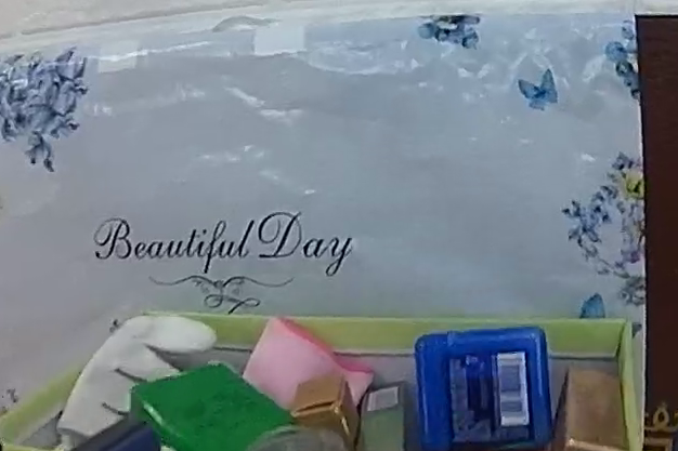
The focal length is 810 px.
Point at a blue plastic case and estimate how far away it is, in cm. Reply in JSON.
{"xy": [481, 380], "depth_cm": 34.4}
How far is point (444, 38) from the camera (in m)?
0.398
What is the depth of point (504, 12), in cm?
41.0
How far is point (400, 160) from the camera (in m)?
0.417
